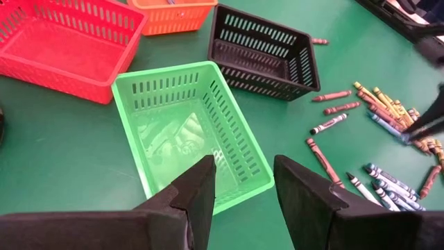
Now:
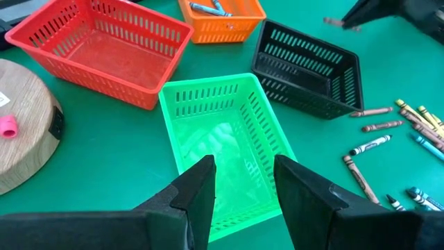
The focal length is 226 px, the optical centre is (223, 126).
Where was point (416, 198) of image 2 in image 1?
[371, 173]
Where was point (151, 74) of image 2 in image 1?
[103, 65]
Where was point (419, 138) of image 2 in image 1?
[374, 116]
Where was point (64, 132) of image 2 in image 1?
[6, 134]
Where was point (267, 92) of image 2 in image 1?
[228, 80]
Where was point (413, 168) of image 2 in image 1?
[369, 145]
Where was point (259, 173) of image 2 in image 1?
[225, 161]
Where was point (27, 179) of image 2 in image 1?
out of view
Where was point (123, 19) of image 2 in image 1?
[67, 5]
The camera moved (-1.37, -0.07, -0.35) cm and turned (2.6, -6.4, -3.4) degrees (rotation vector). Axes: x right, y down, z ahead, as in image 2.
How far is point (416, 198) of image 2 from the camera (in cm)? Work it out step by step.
Match in image 1: (371, 173)
Lens distortion: small
Corrected for the turn = (371, 173) rotated by (-2.6, 6.4, 3.4) degrees = (408, 199)
Disparity in x = 408 - 416 = -8 px, too small to triangulate
Estimated depth ≈ 30.3 cm
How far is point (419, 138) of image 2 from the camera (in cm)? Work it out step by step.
Match in image 1: (374, 116)
Lens distortion: small
Corrected for the turn = (374, 116) rotated by (-2.6, 6.4, 3.4) degrees = (414, 136)
Disparity in x = 414 - 419 = -5 px, too small to triangulate
Estimated depth ≈ 35.9 cm
